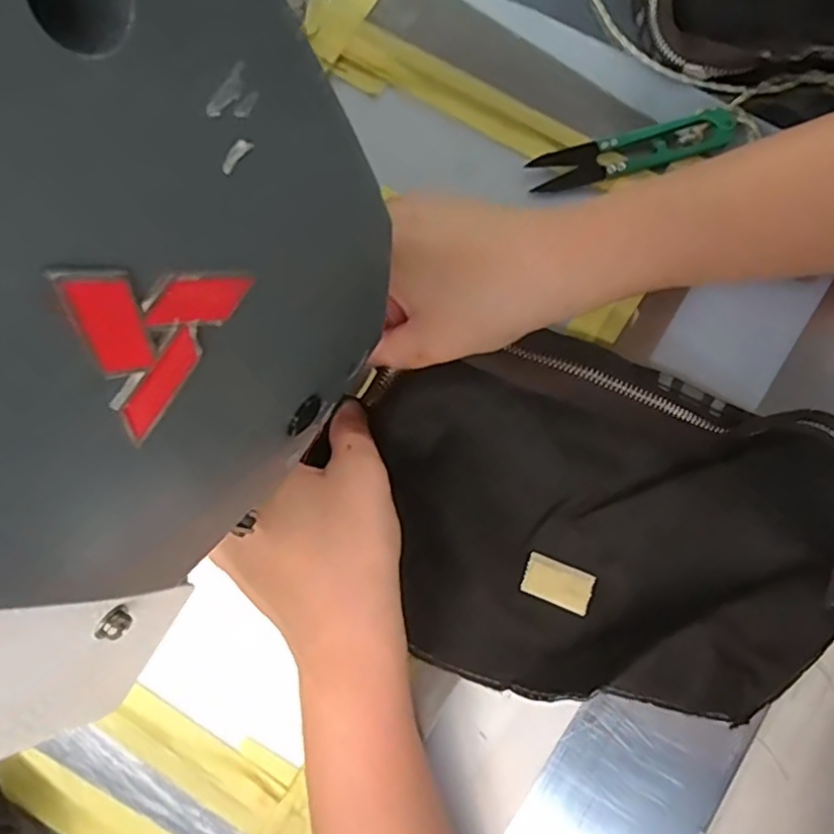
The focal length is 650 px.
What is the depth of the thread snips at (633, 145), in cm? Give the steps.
Edges: (531, 189), (741, 131)
Actual size ≈ 11.3 cm
Size in pixels = √((741 − 531)² + (189 − 131)²) = 218 px
Depth = focal length × actual size ÷ size in pixels = 650 × 11.3 ÷ 218 = 33.7 cm
